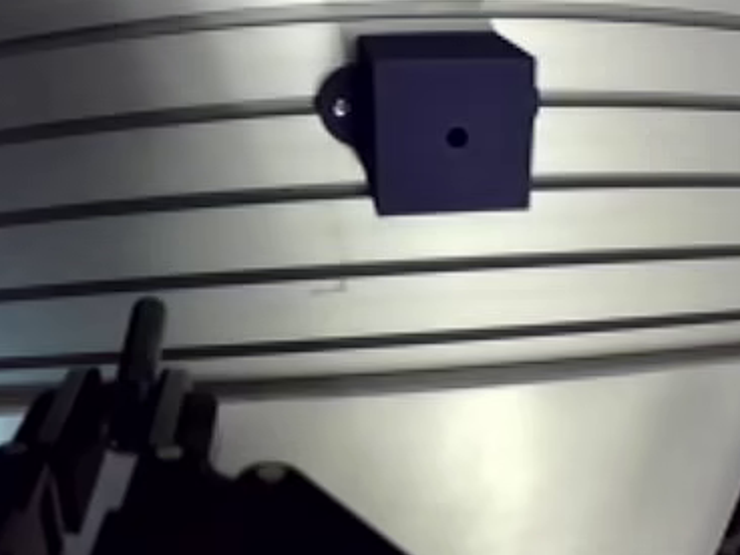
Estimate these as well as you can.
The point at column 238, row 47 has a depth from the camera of 0.383 m.
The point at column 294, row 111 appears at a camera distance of 0.407 m.
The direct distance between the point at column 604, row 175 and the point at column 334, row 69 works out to 0.173 m.
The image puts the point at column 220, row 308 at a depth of 0.453 m.
